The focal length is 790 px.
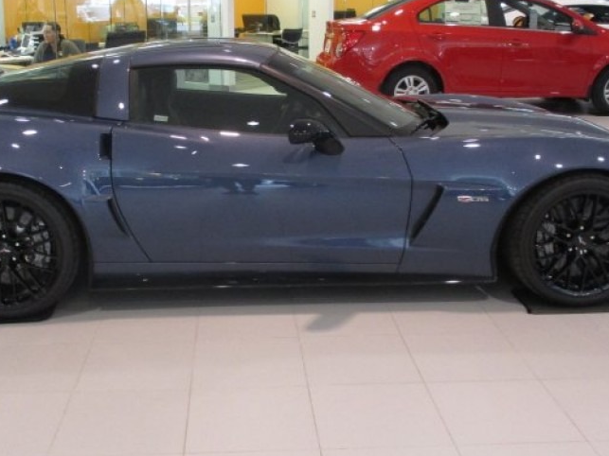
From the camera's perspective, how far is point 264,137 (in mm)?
3417

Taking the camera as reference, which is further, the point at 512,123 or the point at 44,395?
the point at 512,123

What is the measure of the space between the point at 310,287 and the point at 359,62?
4989 millimetres

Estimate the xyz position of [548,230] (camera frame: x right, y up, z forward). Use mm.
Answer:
(1077, -7, 3558)

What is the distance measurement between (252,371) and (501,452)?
97 centimetres

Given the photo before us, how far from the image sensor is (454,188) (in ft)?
11.3

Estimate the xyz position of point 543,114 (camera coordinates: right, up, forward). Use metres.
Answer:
(1.24, 0.59, 4.16)

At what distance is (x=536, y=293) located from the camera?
12.0ft

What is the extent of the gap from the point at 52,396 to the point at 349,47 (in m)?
6.15

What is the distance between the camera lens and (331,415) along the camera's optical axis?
2.76 m

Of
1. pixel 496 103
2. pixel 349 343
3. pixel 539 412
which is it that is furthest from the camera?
pixel 496 103

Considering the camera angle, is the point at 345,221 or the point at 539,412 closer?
the point at 539,412

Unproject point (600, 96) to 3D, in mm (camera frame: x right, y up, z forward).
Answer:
(3389, 1514, 9185)

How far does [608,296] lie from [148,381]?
208 cm

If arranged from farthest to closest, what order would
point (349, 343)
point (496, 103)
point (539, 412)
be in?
point (496, 103) → point (349, 343) → point (539, 412)

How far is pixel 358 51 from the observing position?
8.26 metres

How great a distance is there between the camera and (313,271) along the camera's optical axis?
350 cm

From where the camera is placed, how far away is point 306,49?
18.0 m

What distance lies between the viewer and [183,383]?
2.97 meters

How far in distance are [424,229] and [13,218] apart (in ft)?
5.88

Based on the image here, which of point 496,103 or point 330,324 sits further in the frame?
point 496,103

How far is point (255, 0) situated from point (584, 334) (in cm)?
1937

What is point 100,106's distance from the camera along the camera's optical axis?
3434mm
